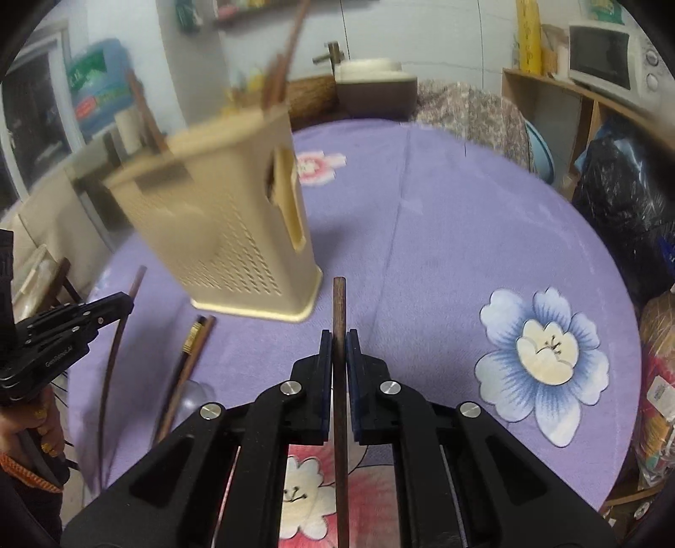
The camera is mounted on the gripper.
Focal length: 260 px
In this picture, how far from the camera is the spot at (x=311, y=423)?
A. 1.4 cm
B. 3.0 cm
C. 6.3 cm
C. 6.3 cm
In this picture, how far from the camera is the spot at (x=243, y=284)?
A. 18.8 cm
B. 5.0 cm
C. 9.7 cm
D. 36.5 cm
A. 18.8 cm
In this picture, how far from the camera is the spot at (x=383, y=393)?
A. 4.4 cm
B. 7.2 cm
B. 7.2 cm
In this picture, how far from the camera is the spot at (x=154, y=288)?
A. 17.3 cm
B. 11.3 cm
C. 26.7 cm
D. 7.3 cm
C. 26.7 cm
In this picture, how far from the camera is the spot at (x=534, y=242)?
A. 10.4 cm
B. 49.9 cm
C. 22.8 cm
C. 22.8 cm
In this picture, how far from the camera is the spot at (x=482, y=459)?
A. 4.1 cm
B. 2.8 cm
A. 4.1 cm
